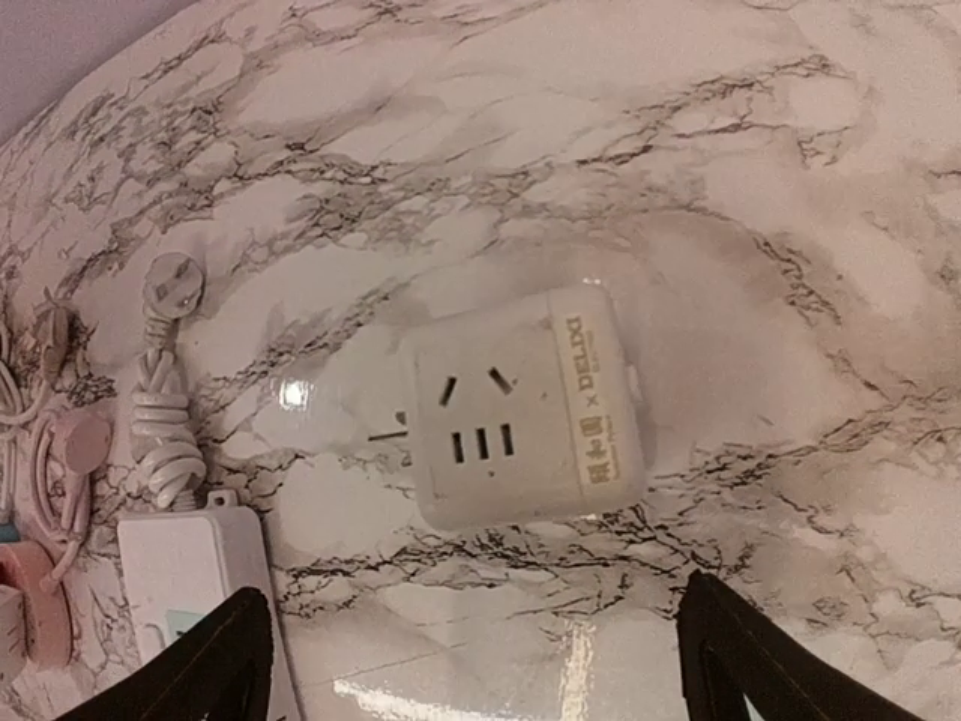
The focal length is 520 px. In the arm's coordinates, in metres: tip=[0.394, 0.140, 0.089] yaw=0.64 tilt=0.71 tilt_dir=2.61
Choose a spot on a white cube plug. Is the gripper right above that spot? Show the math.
White cube plug: pixel (526, 409)
Spot straight below the gripper: (546, 549)
Offset right in the image: about 0.006 m (measured parallel to the ground, though from here the point appears left of the landing spot)
Offset up in the image: about 0.044 m
Image right, in the arm's axes = (cos(yaw), sin(yaw)) = (cos(0.64), sin(0.64)) = (0.802, 0.597)
Image up, in the arm's axes = (-sin(yaw), cos(yaw)) = (-0.597, 0.802)
Move = offset right * image right + offset up * image up = 0.006 * (0.802, 0.597) + 0.044 * (-0.597, 0.802) = (-0.021, 0.039) m
Goal = tip + move = (0.394, 0.140) + (-0.021, 0.039) = (0.373, 0.179) m
Length of the move = sqrt((-0.021)^2 + 0.039^2) = 0.044 m
Lined up (within 0.02 m)? 0.044 >= 0.02, so no
